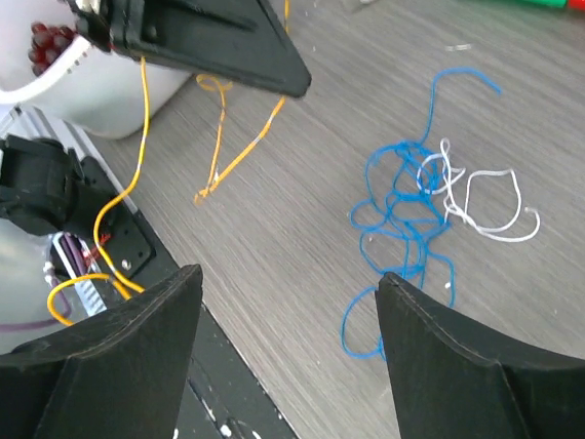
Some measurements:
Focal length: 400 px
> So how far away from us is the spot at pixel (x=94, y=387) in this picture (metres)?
0.071
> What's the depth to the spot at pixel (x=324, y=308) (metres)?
0.379
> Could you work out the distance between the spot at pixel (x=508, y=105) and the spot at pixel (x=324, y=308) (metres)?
0.254
